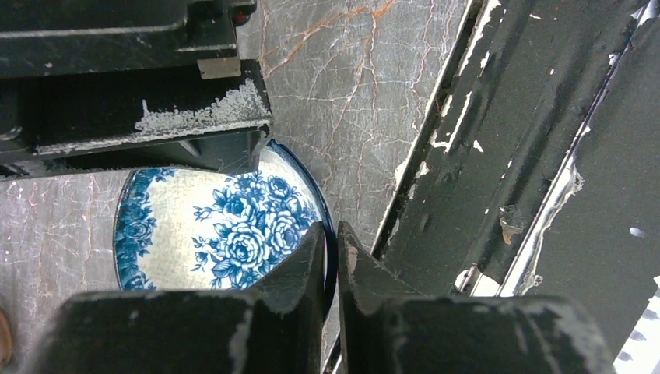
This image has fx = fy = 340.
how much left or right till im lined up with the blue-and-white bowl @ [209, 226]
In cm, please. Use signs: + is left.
6.9

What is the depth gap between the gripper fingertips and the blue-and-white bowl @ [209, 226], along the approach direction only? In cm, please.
2.5

